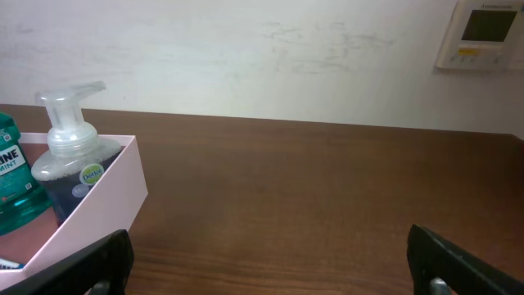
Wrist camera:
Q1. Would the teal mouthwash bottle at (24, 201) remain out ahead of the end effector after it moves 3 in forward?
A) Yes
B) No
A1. A) Yes

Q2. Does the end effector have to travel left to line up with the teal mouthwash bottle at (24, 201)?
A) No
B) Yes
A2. B) Yes

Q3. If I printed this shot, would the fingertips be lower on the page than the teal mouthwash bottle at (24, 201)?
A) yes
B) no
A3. A) yes

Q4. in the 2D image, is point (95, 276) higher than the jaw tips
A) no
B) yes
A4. A) no

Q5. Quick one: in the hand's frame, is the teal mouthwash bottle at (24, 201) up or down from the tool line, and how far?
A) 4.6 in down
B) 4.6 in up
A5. A) 4.6 in down

